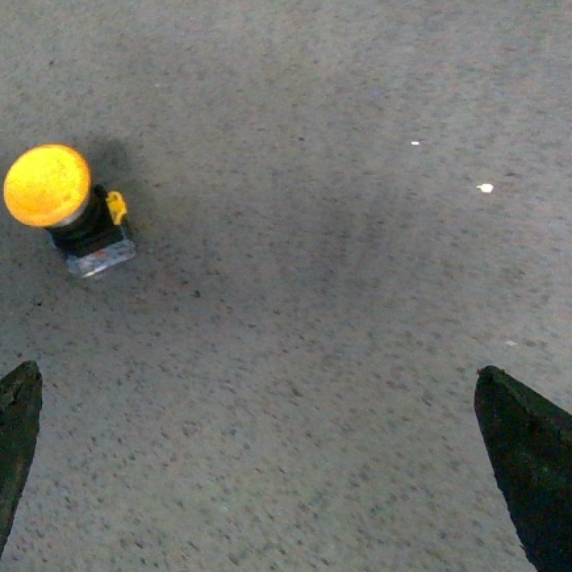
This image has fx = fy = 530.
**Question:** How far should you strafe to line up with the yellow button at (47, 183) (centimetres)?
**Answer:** left by 8.0 cm

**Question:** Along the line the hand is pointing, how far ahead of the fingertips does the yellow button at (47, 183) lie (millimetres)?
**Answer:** 133 mm

